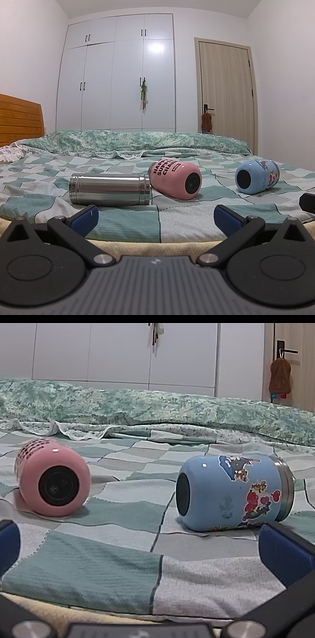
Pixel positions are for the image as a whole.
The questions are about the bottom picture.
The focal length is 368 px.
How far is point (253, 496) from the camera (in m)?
0.35
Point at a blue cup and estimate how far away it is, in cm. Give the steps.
Pixel: (235, 493)
Opposite edges: (233, 454), (236, 529)
Size in the image = √((236 - 233)² + (529 - 454)²) = 75 px
Physical size ≈ 7.7 cm
Depth = focal length × physical size / size in the image = 368 × 7.7 / 75 = 37.8 cm
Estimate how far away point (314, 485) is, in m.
0.52
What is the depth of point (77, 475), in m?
0.39
